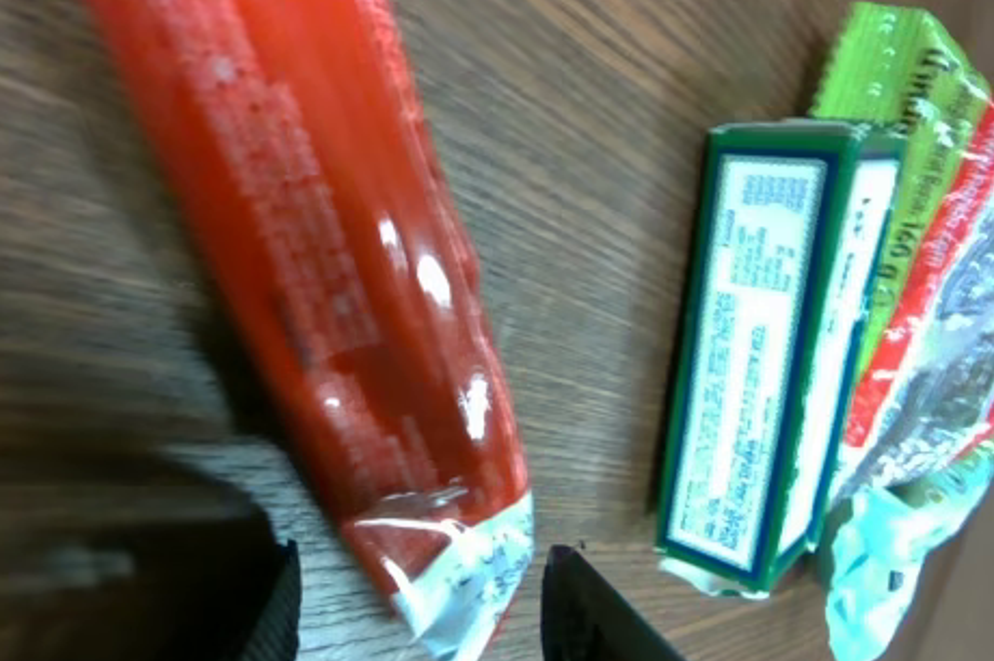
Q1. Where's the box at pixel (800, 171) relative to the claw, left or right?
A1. Right

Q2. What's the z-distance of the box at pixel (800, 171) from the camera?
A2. 12.4 centimetres

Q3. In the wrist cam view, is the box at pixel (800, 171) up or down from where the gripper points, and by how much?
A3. 4.4 centimetres up

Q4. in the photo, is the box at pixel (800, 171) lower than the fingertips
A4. No

